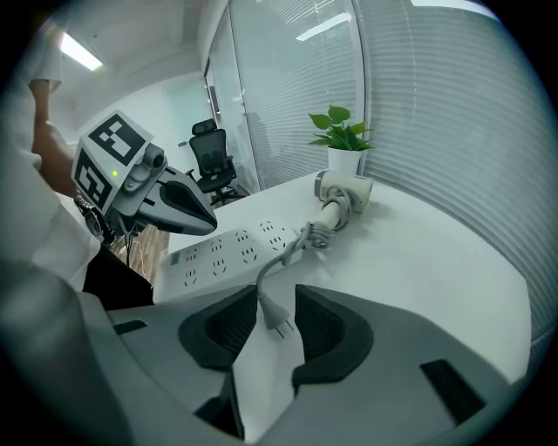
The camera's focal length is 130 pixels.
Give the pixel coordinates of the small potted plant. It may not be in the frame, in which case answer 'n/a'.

(x=344, y=140)

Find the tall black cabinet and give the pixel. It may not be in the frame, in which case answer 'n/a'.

n/a

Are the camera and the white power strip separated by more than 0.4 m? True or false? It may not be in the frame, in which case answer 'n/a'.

False.

